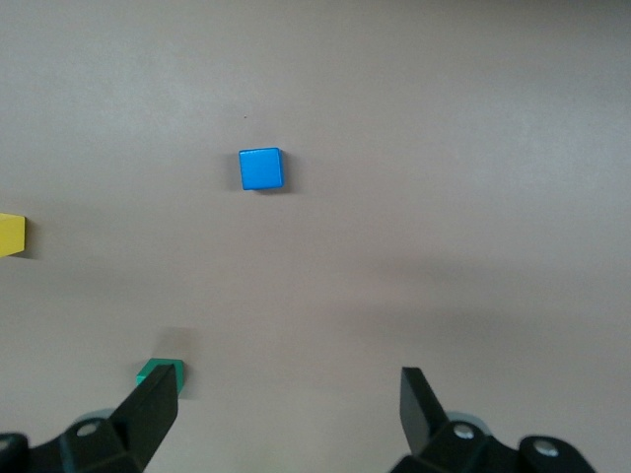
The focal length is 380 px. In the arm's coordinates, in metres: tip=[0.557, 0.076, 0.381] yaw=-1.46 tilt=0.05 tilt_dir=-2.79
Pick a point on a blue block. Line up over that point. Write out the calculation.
Blue block: pixel (261, 165)
Where the gripper would land: (304, 236)
Gap right in the image: about -0.051 m
Gap up in the image: about 0.099 m
Image right, in the arm's axes = (cos(yaw), sin(yaw)) = (cos(-1.46), sin(-1.46)) = (0.111, -0.994)
Image up, in the arm's axes = (-sin(yaw), cos(yaw)) = (0.994, 0.111)
Move = gap right * image right + gap up * image up = -0.051 * (0.111, -0.994) + 0.099 * (0.994, 0.111) = (0.093, 0.062) m
Target = tip + move = (0.557, 0.076) + (0.093, 0.062) = (0.650, 0.138) m
Length of the move = sqrt(0.093^2 + 0.062^2) = 0.112 m
Lined up before moving (within 0.02 m)? 0.112 >= 0.02, so no
